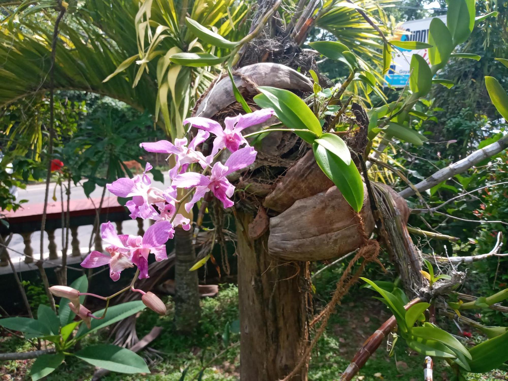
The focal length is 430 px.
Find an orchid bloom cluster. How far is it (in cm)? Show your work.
Location: (168, 197)
Opposite edges: (73, 306), (265, 108)
Apparent span = √((265 - 73)² + (306 - 108)²) = 276 px
Real span ≈ 35.8 cm
Distance = focal length × real span / apparent span = 430 × 35.8 / 276 = 55.8 cm
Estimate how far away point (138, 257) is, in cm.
53.6
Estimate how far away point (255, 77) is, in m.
0.827
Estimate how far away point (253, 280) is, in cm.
95.7
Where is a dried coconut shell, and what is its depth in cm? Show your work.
Location: (319, 227)
Opposite edges: (268, 241), (370, 213)
Apparent span = √((370 - 268)² + (241 - 213)²) = 106 px
Real span ≈ 18.4 cm
Distance = focal length × real span / apparent span = 430 × 18.4 / 106 = 74.6 cm
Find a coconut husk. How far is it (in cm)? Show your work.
Location: (249, 85)
Opposite edges: (198, 102), (299, 72)
Apparent span = √((299 - 198)² + (102 - 72)²) = 105 px
Real span ≈ 20.2 cm
Distance = focal length × real span / apparent span = 430 × 20.2 / 105 = 82.7 cm
